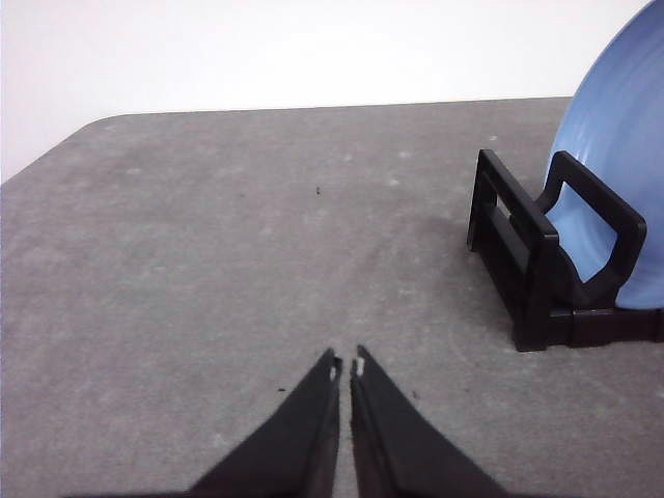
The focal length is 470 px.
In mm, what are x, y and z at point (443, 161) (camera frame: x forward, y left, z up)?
(515, -107, 95)

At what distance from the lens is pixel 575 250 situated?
1.067 ft

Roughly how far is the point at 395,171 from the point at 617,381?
0.302 m

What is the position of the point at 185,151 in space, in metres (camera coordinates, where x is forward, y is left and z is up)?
(0.576, 0.195, 0.117)

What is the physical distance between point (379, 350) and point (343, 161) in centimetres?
29.3

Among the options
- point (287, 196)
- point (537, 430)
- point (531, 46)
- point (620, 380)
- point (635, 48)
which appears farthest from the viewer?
point (531, 46)

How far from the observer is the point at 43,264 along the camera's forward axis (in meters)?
0.379

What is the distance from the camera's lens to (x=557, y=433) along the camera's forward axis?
0.231 meters

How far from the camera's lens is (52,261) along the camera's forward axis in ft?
1.247

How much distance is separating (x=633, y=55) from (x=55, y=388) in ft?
1.385

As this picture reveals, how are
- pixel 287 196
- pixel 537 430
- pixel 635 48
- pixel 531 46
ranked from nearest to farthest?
pixel 537 430 → pixel 635 48 → pixel 287 196 → pixel 531 46

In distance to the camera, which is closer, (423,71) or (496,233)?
(496,233)

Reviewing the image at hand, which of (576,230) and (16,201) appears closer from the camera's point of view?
(576,230)

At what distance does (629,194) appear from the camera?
0.319 metres

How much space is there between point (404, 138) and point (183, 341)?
0.385 meters

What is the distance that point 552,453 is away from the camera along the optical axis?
222 millimetres

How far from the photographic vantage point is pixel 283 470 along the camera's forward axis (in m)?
0.072

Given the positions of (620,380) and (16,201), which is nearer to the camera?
(620,380)

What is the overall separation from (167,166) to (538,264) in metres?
0.433

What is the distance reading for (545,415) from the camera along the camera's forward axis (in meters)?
0.240

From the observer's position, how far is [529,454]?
22.2cm

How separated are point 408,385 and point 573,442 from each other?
83 millimetres

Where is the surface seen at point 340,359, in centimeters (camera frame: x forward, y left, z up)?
(11.4, 0.1, -2.7)
